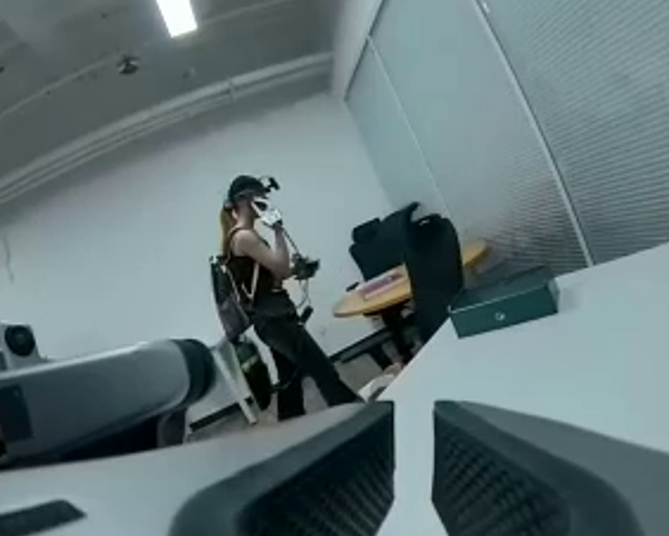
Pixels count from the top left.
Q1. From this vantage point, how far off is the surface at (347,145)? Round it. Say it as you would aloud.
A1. Three hundred twenty-five centimetres.

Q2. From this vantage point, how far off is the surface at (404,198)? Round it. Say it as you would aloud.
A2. Two hundred eighty-three centimetres.

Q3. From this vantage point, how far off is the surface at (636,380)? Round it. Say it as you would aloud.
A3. Thirty-six centimetres.

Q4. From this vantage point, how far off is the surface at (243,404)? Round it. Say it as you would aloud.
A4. Two hundred eighty-five centimetres.

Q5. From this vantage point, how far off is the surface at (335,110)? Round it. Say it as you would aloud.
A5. Three hundred twenty-five centimetres.

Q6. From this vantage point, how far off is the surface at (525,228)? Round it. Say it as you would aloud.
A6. One hundred fifty-six centimetres.

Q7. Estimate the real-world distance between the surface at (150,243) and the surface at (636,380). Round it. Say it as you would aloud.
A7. Three hundred forty centimetres.

